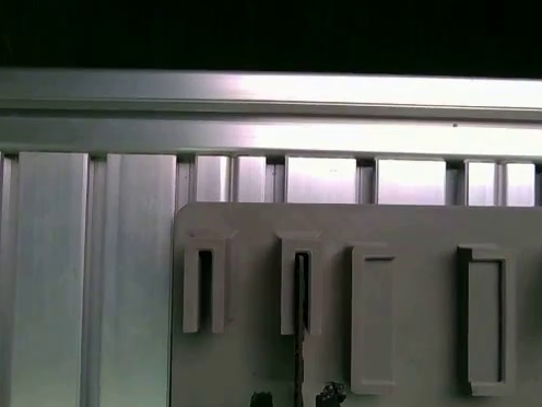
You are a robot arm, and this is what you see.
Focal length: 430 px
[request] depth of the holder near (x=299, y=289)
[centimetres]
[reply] It's 15.8 cm away.
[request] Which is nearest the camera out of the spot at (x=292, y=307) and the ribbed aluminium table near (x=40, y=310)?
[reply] That's the spot at (x=292, y=307).
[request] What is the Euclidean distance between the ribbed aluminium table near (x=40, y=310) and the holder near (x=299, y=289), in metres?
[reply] Looks like 0.115 m.
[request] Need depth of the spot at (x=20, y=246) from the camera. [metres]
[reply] 0.185 m or so.
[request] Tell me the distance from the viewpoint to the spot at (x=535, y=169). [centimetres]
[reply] Its depth is about 19.7 cm.
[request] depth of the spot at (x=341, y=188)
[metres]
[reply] About 0.190 m from the camera.
